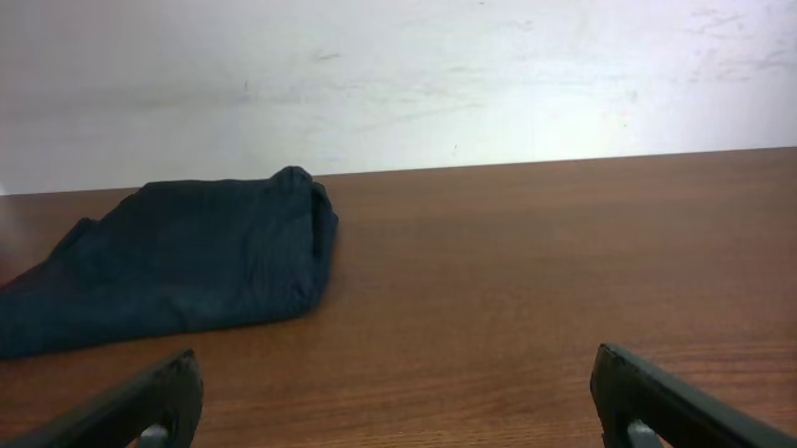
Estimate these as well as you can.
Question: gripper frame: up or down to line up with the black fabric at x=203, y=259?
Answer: down

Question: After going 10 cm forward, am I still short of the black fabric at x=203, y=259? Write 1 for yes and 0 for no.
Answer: 1

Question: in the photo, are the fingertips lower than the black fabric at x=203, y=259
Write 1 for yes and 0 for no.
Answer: 1

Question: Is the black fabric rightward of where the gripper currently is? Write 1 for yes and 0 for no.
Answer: 0

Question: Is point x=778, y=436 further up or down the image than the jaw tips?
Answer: down

